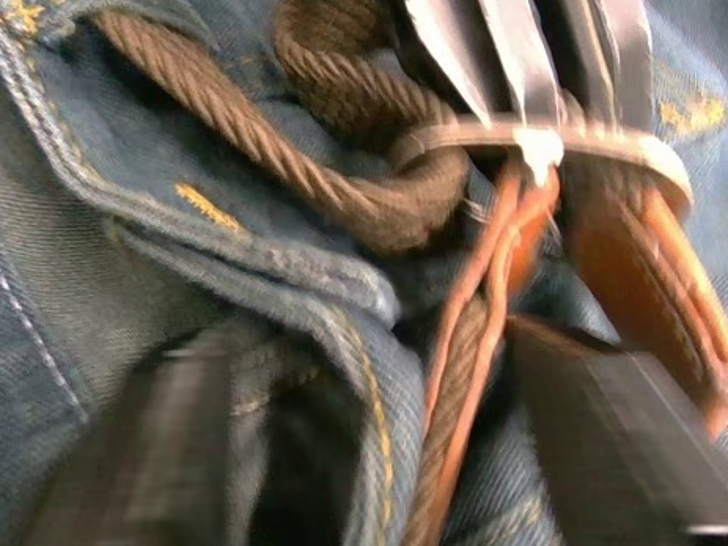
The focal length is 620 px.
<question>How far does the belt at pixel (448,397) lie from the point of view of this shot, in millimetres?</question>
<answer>78mm</answer>
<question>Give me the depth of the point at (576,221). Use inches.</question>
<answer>3.9in</answer>
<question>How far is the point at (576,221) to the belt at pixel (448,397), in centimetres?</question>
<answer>3.8cm</answer>
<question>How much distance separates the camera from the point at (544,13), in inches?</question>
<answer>3.7in</answer>
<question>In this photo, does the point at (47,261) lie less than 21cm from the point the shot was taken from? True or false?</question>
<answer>True</answer>
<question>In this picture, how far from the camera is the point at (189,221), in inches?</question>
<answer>3.4in</answer>
